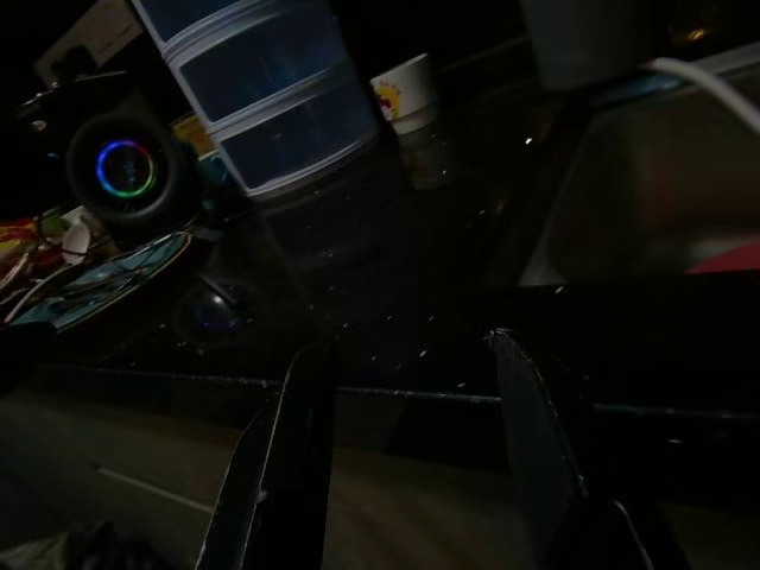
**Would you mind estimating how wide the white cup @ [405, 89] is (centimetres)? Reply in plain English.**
The white cup @ [405, 89] measures 8 cm across.

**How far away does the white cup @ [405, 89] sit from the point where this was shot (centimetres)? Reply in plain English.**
Looking through the camera, the white cup @ [405, 89] is about 63 cm away.

